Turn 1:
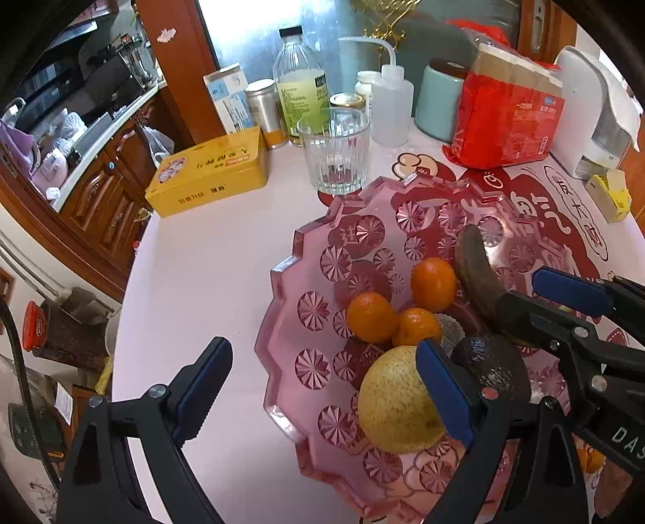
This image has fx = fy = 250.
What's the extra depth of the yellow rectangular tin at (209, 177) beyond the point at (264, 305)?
Along the optical axis, the yellow rectangular tin at (209, 177) lies beyond the point at (264, 305) by 1.9 inches.

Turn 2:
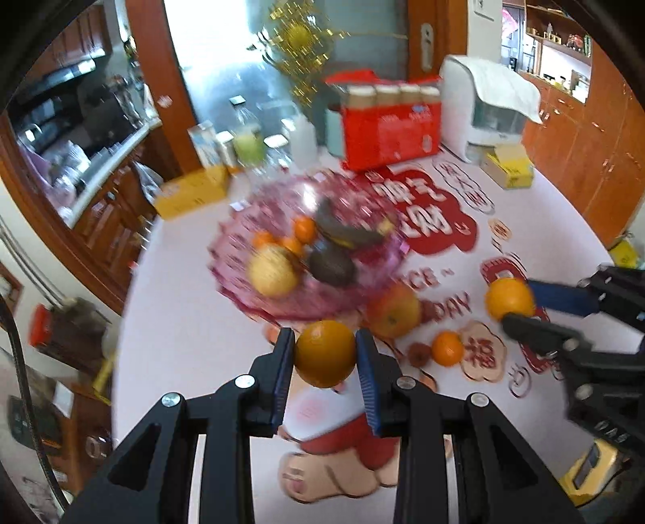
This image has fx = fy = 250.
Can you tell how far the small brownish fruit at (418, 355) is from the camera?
The small brownish fruit at (418, 355) is at a depth of 10.3 inches.

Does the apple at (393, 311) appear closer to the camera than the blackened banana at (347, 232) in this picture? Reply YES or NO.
YES

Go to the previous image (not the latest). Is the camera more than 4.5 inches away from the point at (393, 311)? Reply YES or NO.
YES

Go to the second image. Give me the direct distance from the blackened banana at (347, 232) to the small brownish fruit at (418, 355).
Straight-line distance, the blackened banana at (347, 232) to the small brownish fruit at (418, 355): 7.5 inches.

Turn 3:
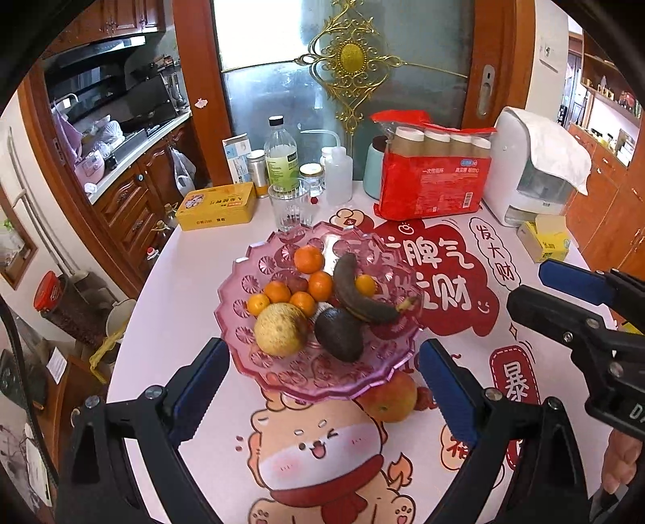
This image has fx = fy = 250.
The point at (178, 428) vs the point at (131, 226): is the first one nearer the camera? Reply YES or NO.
YES

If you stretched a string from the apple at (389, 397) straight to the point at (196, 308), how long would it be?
The distance separating the apple at (389, 397) and the point at (196, 308) is roughly 13.4 inches.

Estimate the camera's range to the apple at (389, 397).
The image puts the apple at (389, 397) at a depth of 9.6 inches.

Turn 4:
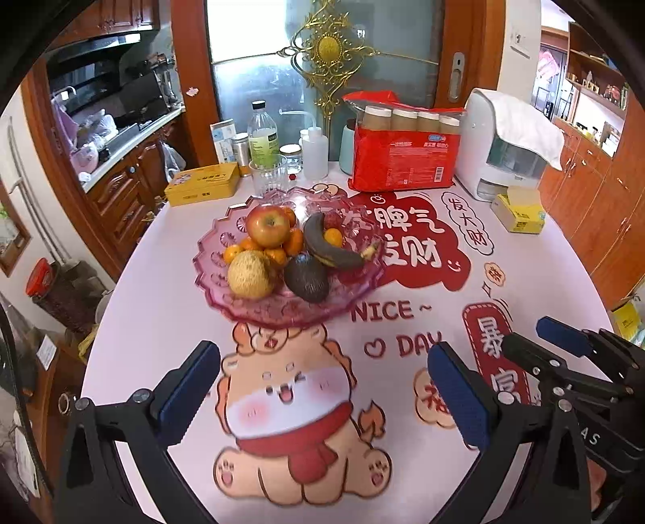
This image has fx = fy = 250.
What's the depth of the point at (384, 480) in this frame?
The point at (384, 480) appears at a camera distance of 8.0 inches.

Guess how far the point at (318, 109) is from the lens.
From the viewpoint of this photo, the point at (318, 109) is 22.7 inches away.

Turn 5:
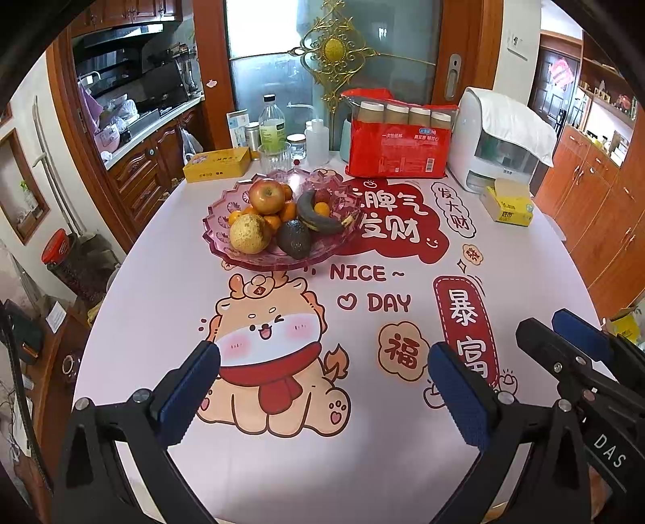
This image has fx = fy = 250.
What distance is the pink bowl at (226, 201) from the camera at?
The pink bowl at (226, 201) has a depth from the camera of 17.6 inches.

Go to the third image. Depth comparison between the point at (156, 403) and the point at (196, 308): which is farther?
For the point at (156, 403) versus the point at (196, 308), the deeper object is the point at (196, 308).

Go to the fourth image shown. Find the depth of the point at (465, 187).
The point at (465, 187) sits 22.3 inches from the camera.

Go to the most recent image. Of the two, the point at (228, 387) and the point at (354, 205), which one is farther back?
Checking the point at (228, 387) against the point at (354, 205), the farther from the camera turns out to be the point at (354, 205).

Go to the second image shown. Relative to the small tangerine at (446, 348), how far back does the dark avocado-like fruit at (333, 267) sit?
Subtracting the depth of the small tangerine at (446, 348) from that of the dark avocado-like fruit at (333, 267) gives 2.6 inches.

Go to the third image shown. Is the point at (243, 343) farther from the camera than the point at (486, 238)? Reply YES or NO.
NO

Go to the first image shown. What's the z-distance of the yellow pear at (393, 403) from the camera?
The estimated depth of the yellow pear at (393, 403) from the camera is 4.6 inches.

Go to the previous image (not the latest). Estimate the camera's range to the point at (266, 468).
From where the picture was taken, the point at (266, 468) is about 8.5 inches away.

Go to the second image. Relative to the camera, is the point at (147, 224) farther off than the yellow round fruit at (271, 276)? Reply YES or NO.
YES

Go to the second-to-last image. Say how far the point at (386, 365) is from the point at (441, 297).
The straight-line distance between the point at (386, 365) and the point at (441, 297) is 5.9 inches.

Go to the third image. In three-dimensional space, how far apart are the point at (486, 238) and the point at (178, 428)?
A straight line from the point at (486, 238) to the point at (178, 428) would be 24.2 inches long.

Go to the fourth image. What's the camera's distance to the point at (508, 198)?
The image puts the point at (508, 198) at a depth of 18.0 inches.

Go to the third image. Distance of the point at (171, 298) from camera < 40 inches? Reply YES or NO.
YES

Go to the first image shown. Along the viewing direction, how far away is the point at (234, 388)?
The scene depth at the point at (234, 388) is 7.9 inches.

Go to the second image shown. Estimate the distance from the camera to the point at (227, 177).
From where the picture was taken, the point at (227, 177) is about 21.6 inches away.

